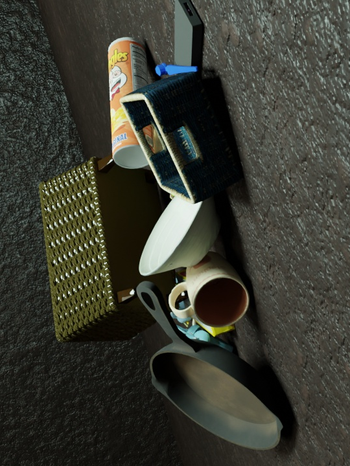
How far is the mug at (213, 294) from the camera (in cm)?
87.2
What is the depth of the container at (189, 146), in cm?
76.9
